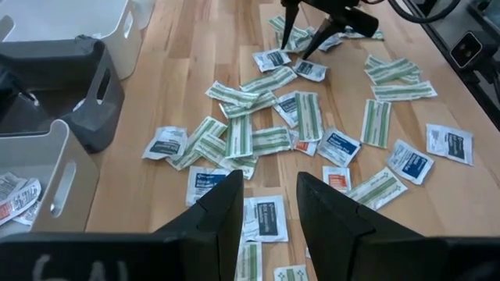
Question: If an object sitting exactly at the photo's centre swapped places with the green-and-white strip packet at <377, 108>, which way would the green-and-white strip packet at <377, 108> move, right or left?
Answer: Left

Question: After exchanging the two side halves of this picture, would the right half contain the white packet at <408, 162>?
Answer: No

